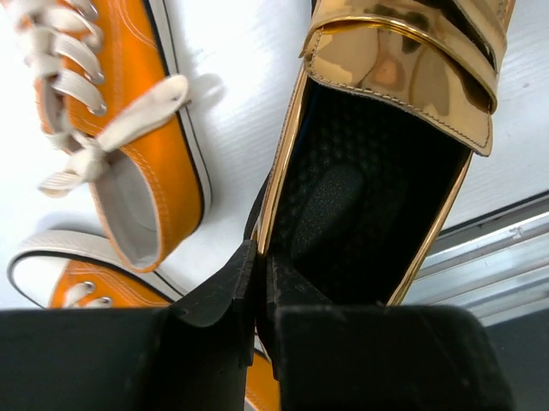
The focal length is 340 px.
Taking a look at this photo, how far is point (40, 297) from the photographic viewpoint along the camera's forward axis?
0.853ft

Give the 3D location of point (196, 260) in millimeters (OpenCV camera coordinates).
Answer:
(-69, 43, 287)

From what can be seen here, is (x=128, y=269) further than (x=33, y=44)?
Yes

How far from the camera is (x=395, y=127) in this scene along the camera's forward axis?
0.537 ft

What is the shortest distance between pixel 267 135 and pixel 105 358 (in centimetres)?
21.9

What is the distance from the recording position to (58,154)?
0.843ft

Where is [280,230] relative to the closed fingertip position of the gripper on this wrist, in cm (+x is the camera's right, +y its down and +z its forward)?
(0.8, -0.6, 1.1)

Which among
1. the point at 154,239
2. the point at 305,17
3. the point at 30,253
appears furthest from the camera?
the point at 30,253

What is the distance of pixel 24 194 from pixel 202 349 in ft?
0.992

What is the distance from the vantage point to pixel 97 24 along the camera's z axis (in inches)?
6.96

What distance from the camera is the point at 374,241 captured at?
0.166 m

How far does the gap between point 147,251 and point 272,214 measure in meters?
0.125

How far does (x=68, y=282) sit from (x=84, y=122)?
134 mm

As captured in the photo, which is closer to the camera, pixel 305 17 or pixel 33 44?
pixel 33 44

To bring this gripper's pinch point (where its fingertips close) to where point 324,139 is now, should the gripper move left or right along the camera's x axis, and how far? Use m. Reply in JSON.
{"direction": "right", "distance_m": 0.029}

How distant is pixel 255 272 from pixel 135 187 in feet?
0.520

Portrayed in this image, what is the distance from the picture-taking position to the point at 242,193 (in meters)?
0.258

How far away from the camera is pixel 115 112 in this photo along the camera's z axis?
0.611 feet

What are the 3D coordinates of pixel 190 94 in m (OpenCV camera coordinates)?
(-0.052, -0.069, 0.200)

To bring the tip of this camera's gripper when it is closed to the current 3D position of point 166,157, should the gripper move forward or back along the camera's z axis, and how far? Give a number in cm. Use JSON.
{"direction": "forward", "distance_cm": 5.6}

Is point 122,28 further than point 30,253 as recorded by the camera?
No

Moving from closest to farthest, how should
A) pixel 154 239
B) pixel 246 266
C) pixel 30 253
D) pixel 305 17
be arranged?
pixel 246 266 → pixel 305 17 → pixel 154 239 → pixel 30 253

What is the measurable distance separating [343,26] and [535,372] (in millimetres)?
362

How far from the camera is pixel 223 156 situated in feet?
0.811

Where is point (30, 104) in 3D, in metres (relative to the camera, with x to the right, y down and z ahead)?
(-0.180, -0.078, 0.243)

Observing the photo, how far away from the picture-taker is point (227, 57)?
22.0 centimetres

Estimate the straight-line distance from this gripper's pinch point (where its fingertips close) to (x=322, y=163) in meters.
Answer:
0.052
